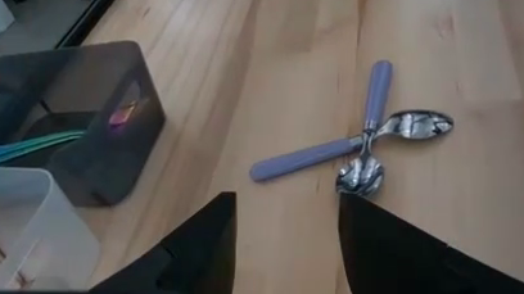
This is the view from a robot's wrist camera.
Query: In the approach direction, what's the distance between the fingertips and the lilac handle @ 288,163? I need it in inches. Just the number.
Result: 8.5
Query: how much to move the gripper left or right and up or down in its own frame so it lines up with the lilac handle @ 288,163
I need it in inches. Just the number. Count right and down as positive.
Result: (0.6, 3.0)
